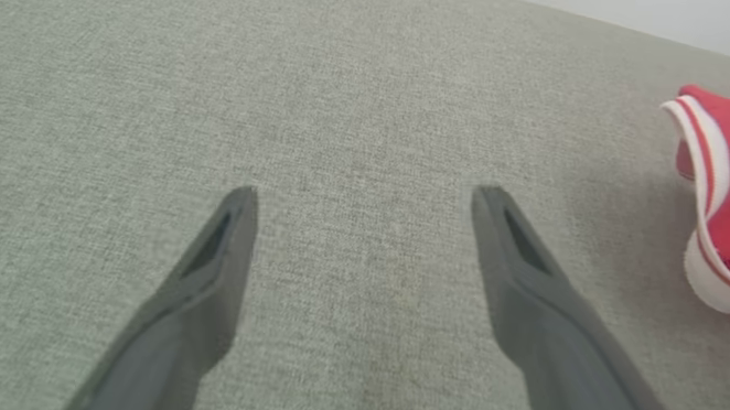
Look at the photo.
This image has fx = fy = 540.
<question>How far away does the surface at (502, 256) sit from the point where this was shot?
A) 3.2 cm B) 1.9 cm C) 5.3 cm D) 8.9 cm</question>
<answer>D) 8.9 cm</answer>
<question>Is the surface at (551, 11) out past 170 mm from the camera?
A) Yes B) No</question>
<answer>A) Yes</answer>
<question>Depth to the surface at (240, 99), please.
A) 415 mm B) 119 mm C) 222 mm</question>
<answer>C) 222 mm</answer>
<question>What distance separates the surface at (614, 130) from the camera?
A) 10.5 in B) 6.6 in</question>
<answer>A) 10.5 in</answer>
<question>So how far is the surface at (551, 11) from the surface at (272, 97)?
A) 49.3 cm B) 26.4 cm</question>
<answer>B) 26.4 cm</answer>
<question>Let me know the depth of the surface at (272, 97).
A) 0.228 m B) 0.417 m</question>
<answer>A) 0.228 m</answer>
